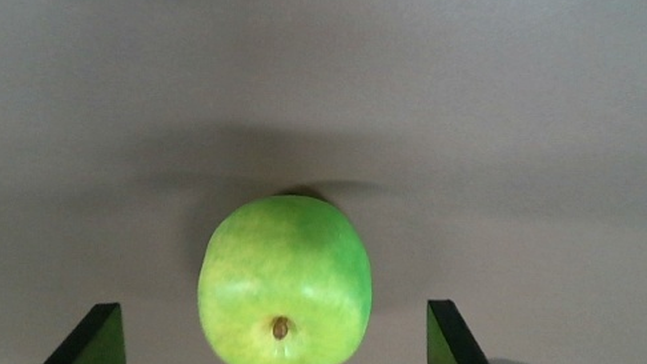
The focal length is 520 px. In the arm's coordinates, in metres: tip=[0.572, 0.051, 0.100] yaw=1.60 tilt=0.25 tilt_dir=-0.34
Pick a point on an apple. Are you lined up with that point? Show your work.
Apple: at (284, 288)
Going straight down, the gripper lands at: (296, 208)
Gap right in the image: about -0.003 m
Gap up in the image: about -0.020 m
Image right, in the arm's axes = (cos(yaw), sin(yaw)) = (cos(1.60), sin(1.60)) = (-0.029, 1.000)
Image up, in the arm's axes = (-sin(yaw), cos(yaw)) = (-1.000, -0.029)
Move = gap right * image right + gap up * image up = -0.003 * (-0.029, 1.000) + (-0.020) * (-1.000, -0.029) = (0.020, -0.002) m
Goal = tip + move = (0.572, 0.051) + (0.020, -0.002) = (0.592, 0.049) m
Distance to move = sqrt(0.020^2 + (-0.002)^2) = 0.02010 m
Lined up (within 0.02 m)? 0.02010 >= 0.02, so no
